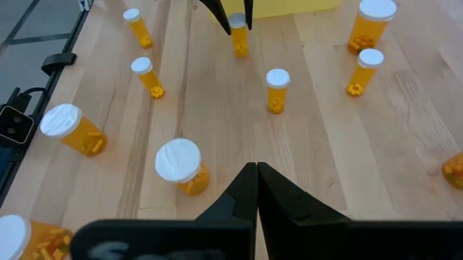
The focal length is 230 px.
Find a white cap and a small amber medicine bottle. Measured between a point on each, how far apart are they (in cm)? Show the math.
White cap: at (60, 122), depth ≈ 26.8 cm
Small amber medicine bottle: at (378, 14), depth ≈ 29.6 cm
Gap across the image ≈ 41.0 cm
Depth gap = 29.6 − 26.8 = 2.8 cm
Total distance = √(gap across the image² + depth gap²) = √(41.0² + 2.8²) = 41.1 cm
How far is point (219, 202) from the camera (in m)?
0.067
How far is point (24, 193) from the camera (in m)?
0.301
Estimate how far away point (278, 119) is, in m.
0.311
